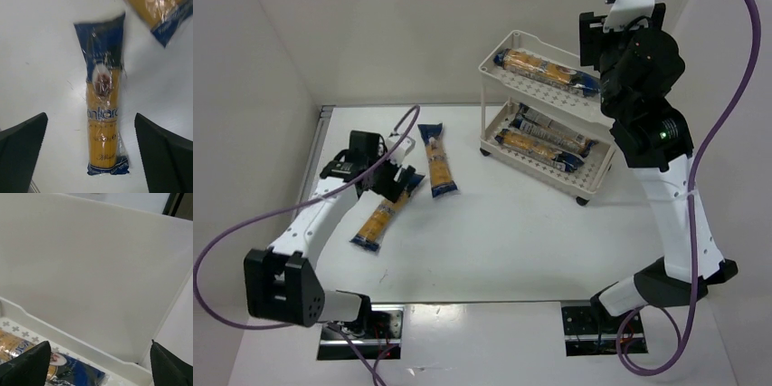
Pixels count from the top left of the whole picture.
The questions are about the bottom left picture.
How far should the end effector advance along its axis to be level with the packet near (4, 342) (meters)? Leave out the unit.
0.145
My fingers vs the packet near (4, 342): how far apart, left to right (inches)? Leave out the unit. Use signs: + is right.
-7.1
